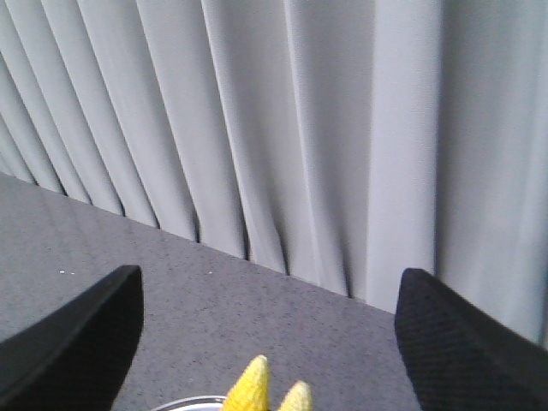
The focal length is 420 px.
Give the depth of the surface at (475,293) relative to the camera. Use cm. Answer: 55.1
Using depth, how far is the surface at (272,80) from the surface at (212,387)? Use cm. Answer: 42.1
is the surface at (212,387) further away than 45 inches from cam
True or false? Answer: false
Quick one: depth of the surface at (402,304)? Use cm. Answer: 12.0
